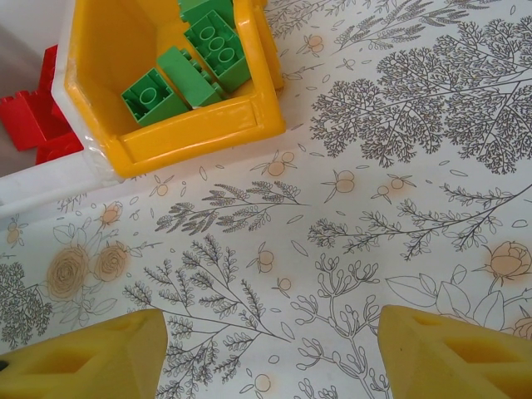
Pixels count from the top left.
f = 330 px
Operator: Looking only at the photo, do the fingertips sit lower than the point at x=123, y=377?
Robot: No.
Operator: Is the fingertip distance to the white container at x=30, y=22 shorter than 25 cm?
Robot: No.
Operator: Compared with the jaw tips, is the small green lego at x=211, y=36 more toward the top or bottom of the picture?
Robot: Top.
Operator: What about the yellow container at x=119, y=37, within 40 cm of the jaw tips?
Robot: Yes.
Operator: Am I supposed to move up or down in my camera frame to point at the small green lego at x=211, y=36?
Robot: up
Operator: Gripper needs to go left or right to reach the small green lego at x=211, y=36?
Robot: left
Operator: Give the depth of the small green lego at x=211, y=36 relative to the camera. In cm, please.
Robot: 24.4
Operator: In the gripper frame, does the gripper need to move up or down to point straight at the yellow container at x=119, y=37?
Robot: up
